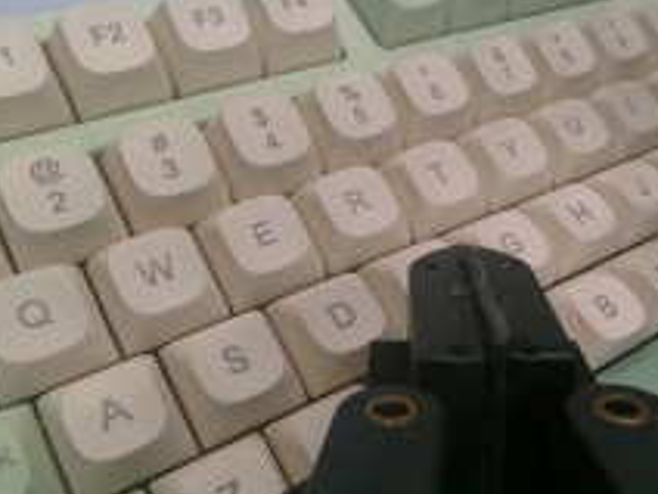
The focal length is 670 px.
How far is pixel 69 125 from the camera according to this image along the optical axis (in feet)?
0.414

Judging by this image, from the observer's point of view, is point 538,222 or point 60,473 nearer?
point 60,473

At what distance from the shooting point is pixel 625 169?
0.463ft

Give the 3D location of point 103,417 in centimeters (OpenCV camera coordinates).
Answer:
(-3.1, 2.4, 9.5)

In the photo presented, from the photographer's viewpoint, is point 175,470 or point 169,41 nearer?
point 175,470

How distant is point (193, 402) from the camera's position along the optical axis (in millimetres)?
99

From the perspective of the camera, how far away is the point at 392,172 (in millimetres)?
129

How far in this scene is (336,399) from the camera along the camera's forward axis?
10.4 centimetres

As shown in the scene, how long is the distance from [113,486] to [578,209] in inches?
3.84

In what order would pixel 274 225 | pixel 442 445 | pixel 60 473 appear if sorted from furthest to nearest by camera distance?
pixel 274 225 → pixel 60 473 → pixel 442 445

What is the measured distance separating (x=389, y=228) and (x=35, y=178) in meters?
0.058

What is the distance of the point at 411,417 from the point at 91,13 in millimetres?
97

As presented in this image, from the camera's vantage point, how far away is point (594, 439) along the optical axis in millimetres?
62

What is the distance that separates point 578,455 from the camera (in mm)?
64

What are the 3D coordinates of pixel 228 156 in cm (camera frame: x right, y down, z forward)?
(-1.7, -1.6, 12.2)

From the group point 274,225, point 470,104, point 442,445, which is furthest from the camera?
point 470,104

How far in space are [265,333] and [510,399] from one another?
45 mm

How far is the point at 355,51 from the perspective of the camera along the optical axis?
0.150 meters

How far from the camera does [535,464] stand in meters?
0.074

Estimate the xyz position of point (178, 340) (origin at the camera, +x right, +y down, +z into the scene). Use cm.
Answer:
(-2.3, 1.5, 10.6)

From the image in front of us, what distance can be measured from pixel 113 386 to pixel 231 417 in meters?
0.017

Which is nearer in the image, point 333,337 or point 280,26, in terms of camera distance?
point 333,337
